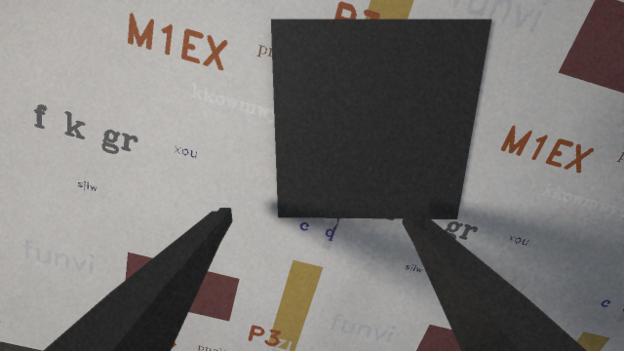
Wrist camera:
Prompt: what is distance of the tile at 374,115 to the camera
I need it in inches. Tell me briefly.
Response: The depth is 5.3 in.

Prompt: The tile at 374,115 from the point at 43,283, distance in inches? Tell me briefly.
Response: Straight line: 8.1 in.

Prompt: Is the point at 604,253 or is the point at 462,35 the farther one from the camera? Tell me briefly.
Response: the point at 604,253

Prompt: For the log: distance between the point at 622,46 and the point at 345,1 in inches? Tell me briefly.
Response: approx 4.7 in

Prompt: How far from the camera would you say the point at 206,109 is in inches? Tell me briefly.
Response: Roughly 5.4 in from the viewpoint.

